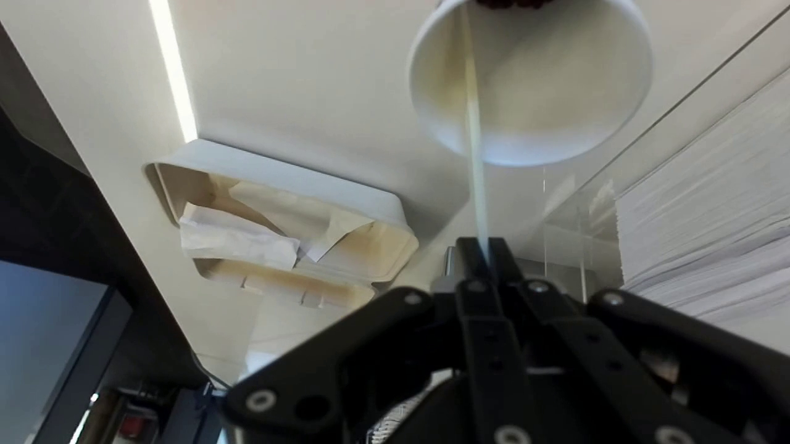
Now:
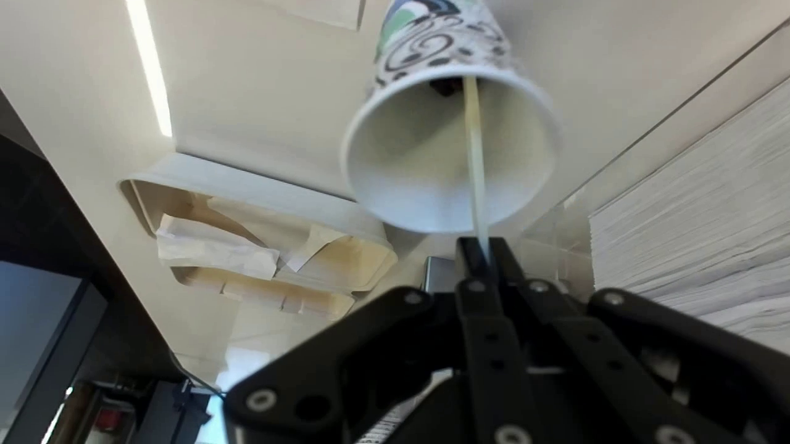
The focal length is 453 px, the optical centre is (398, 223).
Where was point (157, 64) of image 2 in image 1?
[182, 46]
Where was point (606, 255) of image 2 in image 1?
[633, 236]
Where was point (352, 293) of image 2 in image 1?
[371, 285]
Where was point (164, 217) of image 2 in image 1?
[187, 205]
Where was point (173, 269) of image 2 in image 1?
[195, 261]
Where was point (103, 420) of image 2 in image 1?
[127, 427]
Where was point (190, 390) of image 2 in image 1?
[211, 392]
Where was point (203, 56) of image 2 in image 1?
[226, 36]
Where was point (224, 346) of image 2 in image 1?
[245, 347]
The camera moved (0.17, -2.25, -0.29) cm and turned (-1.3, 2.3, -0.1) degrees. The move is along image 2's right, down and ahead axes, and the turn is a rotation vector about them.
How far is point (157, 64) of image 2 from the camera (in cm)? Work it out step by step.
Same point in image 1: (182, 46)
Lens distortion: small
Corrected for the turn = (182, 46) rotated by (1.3, -2.3, 0.1) degrees = (157, 30)
Parallax in y = 30 - 64 = -34 px
Pixels from centre = 30 - 223 = -193 px
Depth = (focal length * move down - pixels from centre * move ahead) / parallax = (453 * (-2.25) - (-193) * (-0.29)) / (-34) = (-1019.25 - 55.97) / (-34) = -1075.22 / (-34) = 31.6 cm
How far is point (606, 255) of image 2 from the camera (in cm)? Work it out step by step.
Same point in image 1: (633, 236)
Lens distortion: small
Corrected for the turn = (633, 236) rotated by (1.3, -2.3, 0.1) degrees = (610, 226)
Parallax in y = 226 - 255 = -29 px
Pixels from centre = 226 - 223 = 3 px
Depth = (focal length * move down - pixels from centre * move ahead) / parallax = (453 * (-2.25) - 3 * (-0.29)) / (-29) = (-1019.25 - (-0.87)) / (-29) = -1018.38 / (-29) = 35.1 cm
